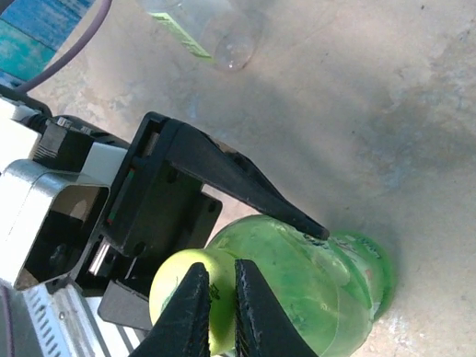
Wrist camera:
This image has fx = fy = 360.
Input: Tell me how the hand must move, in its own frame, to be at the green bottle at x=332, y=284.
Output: right 4.4 centimetres; down 3.8 centimetres; forward 3.4 centimetres
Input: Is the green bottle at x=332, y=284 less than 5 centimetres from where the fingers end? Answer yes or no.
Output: no
